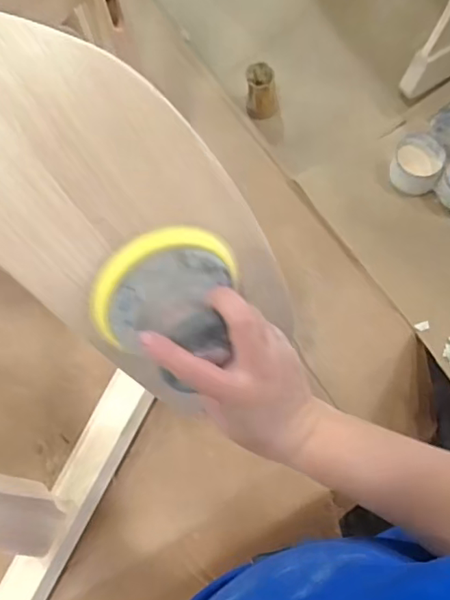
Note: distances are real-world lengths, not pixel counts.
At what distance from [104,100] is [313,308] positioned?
49.3 centimetres

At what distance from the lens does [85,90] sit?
0.36 meters

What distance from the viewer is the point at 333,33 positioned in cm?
104.7

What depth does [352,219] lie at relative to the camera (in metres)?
0.90

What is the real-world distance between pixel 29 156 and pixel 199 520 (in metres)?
0.52

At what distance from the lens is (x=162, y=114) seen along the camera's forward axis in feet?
1.24

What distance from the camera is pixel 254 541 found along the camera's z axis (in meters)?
0.71

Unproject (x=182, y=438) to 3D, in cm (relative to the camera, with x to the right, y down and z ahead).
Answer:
(-5.9, 19.3, 73.7)

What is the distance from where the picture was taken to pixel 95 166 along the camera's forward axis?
37.3cm

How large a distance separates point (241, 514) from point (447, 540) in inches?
15.71

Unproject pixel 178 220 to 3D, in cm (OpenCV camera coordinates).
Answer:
(-3.2, -5.2, 40.5)

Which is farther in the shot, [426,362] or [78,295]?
[426,362]

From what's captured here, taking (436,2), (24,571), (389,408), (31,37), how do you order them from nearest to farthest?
(31,37)
(24,571)
(389,408)
(436,2)

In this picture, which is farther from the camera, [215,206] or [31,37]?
[215,206]

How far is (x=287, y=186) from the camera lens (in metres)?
0.89

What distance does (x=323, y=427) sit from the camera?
0.40m

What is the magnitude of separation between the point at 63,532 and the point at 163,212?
47.2cm

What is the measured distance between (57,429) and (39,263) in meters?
0.45

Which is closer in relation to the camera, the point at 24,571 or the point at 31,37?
the point at 31,37

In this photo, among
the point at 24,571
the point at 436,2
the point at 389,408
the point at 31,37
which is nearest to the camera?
the point at 31,37

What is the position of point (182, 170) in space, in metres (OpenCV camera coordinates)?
(-0.027, -0.083, 0.393)

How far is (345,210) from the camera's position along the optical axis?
90.5cm

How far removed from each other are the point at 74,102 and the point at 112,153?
3.4cm
